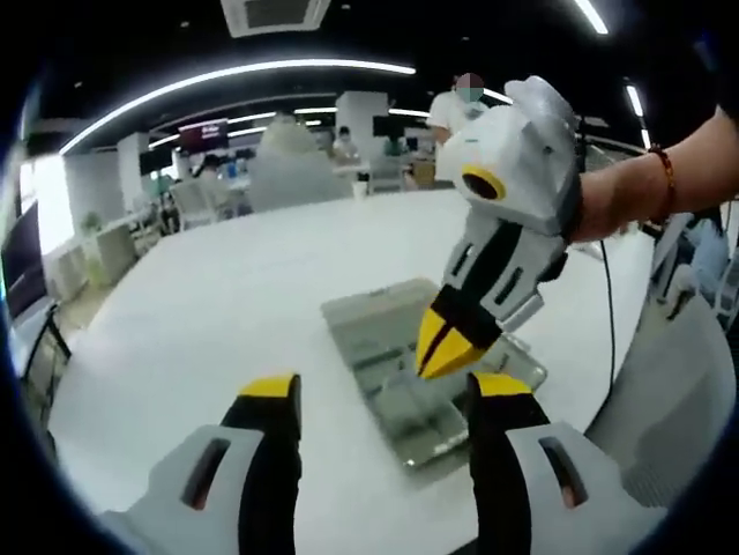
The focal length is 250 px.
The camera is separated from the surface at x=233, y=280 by 46.0 cm.
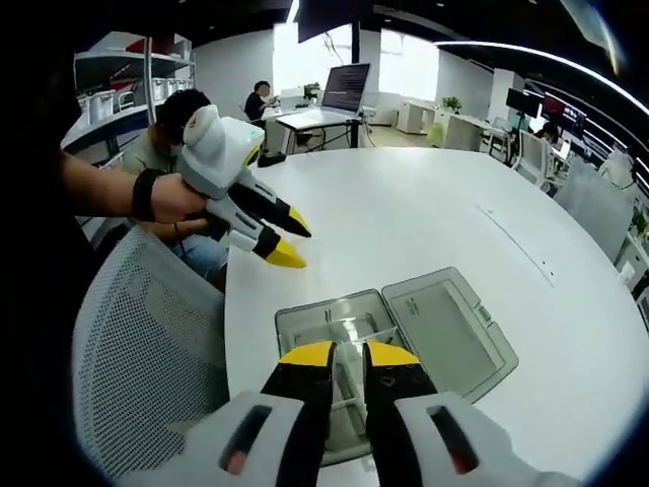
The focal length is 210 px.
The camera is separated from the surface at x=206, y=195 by 17.2 cm.
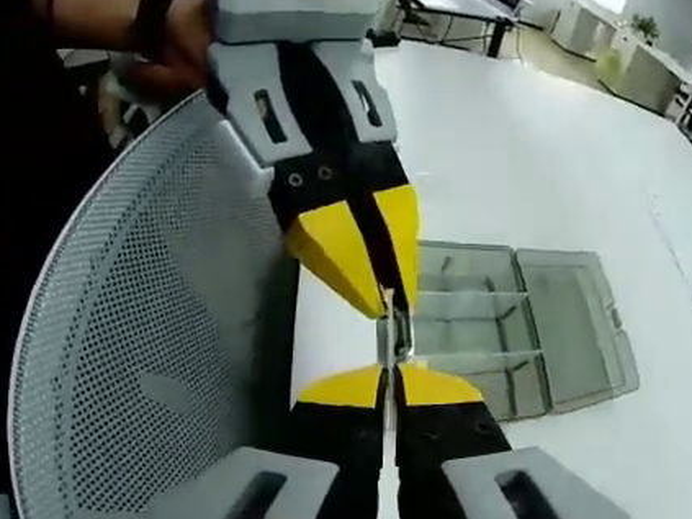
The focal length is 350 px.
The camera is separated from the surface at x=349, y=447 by 6.9 cm.
